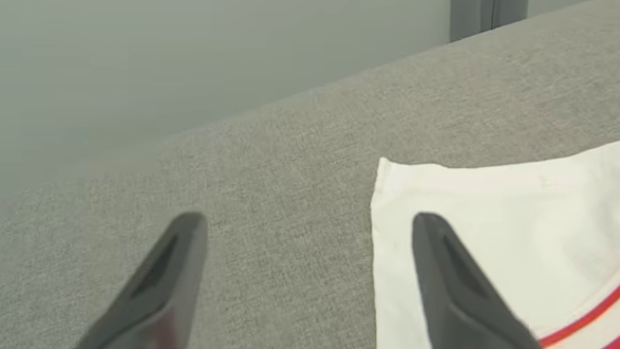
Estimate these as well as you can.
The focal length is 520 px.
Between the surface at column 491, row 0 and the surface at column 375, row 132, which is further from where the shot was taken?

surface at column 491, row 0

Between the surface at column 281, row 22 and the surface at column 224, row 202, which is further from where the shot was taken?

surface at column 281, row 22

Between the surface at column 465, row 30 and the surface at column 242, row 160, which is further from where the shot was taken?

surface at column 465, row 30

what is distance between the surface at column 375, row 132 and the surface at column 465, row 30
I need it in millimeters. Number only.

459

